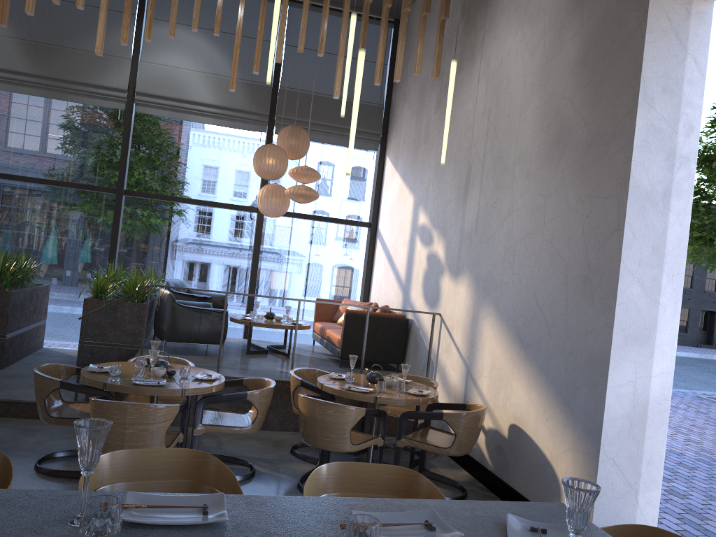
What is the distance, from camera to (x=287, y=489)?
190 inches

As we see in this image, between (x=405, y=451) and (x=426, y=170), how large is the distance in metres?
3.56

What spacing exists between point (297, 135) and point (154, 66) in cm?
258

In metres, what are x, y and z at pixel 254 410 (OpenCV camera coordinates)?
(-0.88, 1.21, 5.27)

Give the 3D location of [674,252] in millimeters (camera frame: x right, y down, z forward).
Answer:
(2105, -105, 4126)

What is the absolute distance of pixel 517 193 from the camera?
5.50m

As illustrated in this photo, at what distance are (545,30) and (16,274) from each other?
6.36 meters

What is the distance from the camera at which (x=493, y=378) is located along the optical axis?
18.2ft

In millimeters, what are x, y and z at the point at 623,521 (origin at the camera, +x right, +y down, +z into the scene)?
(1741, 1659, 4069)

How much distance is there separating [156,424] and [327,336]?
181 inches

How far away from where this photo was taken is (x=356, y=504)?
1.70 metres

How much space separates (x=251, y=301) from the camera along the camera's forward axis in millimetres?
9558

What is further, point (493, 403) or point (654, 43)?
point (493, 403)

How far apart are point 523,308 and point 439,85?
3.77m

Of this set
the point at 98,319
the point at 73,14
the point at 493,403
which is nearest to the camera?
the point at 493,403

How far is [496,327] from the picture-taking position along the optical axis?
5.60m

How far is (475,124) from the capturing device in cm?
660

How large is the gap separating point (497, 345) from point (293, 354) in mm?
2193

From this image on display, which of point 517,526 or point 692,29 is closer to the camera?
point 517,526

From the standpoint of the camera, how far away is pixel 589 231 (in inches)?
173

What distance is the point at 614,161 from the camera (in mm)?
4210

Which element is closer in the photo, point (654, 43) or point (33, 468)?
point (654, 43)

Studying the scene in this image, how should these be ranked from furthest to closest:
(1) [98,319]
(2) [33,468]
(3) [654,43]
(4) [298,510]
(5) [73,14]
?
(5) [73,14] → (1) [98,319] → (2) [33,468] → (3) [654,43] → (4) [298,510]
